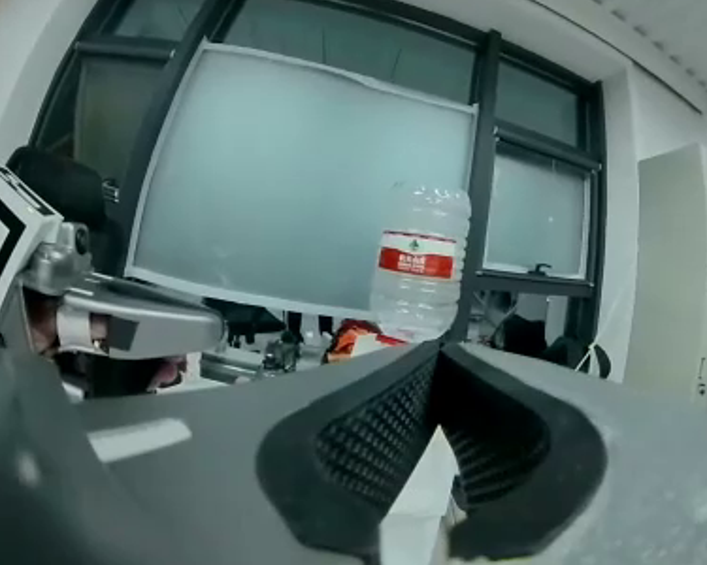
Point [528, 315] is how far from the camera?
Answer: About 1.54 meters.
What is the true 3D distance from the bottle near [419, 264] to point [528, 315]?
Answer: Roughly 1.28 meters in a straight line.
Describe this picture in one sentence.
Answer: A wide-angle view past dark gripper fingers shows a large clear plastic bottle with a red and white label in front of dark-framed windows with pale coverings, with robotic-looking equipment on the left.
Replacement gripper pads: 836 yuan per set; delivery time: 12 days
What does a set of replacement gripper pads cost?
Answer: 836 yuan
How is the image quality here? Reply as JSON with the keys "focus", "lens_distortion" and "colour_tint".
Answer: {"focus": "somewhat soft", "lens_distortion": "strong, straight lines look curved", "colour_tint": "slightly cool, blue-green"}
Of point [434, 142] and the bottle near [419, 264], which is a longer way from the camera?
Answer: I'd go with point [434, 142].
